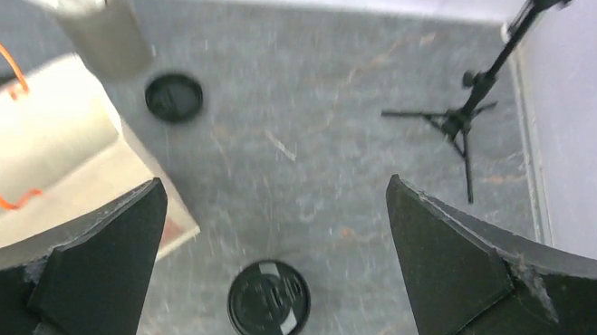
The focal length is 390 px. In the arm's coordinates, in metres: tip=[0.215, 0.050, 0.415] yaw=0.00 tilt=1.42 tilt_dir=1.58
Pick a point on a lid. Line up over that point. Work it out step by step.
Lid: pixel (269, 296)
Going straight down, the gripper lands at: (295, 305)
Error right in the picture ≈ -0.027 m
Error up in the picture ≈ 0.010 m
Picture right, in the arm's axes = (cos(yaw), sin(yaw)) = (cos(0.00), sin(0.00)) = (1.000, 0.000)
Picture up, in the arm's axes = (-sin(yaw), cos(yaw)) = (0.000, 1.000)
Move = error right × picture right + error up × picture up = -0.027 × (1.000, 0.000) + 0.010 × (0.000, 1.000) = (-0.027, 0.010) m
Goal = tip + move = (0.215, 0.050) + (-0.027, 0.010) = (0.188, 0.060) m
Distance to move = √((-0.027)² + 0.010²) = 0.029 m
Already lined up (within 0.02 m)? 0.029 ≥ 0.02, so no
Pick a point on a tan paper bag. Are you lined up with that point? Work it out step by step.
Tan paper bag: pixel (43, 138)
Going straight down, the gripper lands at: (295, 305)
Error right in the picture ≈ -0.253 m
Error up in the picture ≈ 0.147 m
Picture right, in the arm's axes = (cos(yaw), sin(yaw)) = (cos(0.00), sin(0.00)) = (1.000, 0.000)
Picture up, in the arm's axes = (-sin(yaw), cos(yaw)) = (0.000, 1.000)
Move = error right × picture right + error up × picture up = -0.253 × (1.000, 0.000) + 0.147 × (0.000, 1.000) = (-0.253, 0.147) m
Goal = tip + move = (0.215, 0.050) + (-0.253, 0.147) = (-0.038, 0.197) m
Distance to move = √((-0.253)² + 0.147²) = 0.293 m
Lined up (within 0.02 m)? 0.293 ≥ 0.02, so no
